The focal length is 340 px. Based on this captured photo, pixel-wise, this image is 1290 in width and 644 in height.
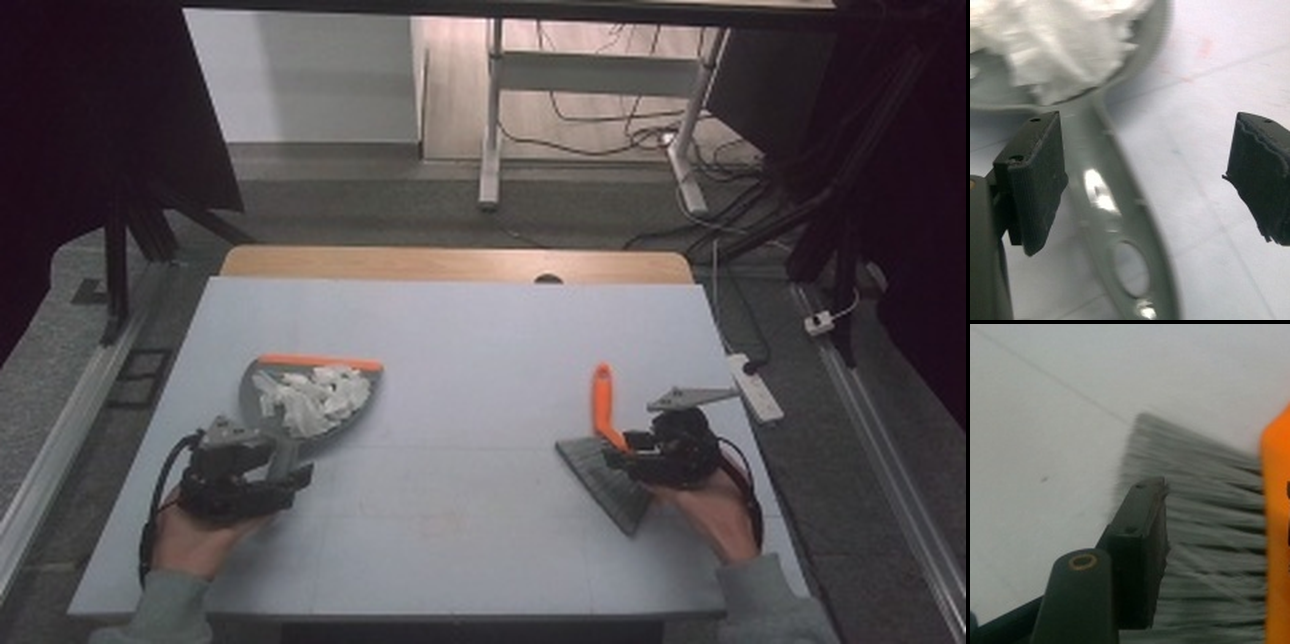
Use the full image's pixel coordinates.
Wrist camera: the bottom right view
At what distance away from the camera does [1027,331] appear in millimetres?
236

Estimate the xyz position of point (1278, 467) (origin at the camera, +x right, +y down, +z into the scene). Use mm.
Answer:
(57, -6, 124)

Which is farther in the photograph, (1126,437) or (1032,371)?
(1032,371)

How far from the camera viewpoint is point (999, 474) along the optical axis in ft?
0.626

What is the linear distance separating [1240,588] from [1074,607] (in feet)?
0.232

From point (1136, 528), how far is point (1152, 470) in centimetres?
8.9

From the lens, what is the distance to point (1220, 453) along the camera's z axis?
0.152 metres

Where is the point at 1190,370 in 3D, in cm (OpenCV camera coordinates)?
(3.2, -6.1, 18.0)

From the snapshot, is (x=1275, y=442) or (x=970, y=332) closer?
(x=1275, y=442)

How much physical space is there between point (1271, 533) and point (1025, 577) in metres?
0.108

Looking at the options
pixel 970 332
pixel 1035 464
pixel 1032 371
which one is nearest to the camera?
pixel 1035 464

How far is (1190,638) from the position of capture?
107 millimetres

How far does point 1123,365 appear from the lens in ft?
0.647

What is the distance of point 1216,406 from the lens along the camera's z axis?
0.165 metres

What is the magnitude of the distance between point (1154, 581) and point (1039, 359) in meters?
0.181

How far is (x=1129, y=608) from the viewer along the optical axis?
0.244ft

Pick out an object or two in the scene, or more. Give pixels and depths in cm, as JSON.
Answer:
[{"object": "grey bristles", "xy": [1194, 515], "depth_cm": 13.4}]

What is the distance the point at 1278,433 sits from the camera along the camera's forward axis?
13.6cm
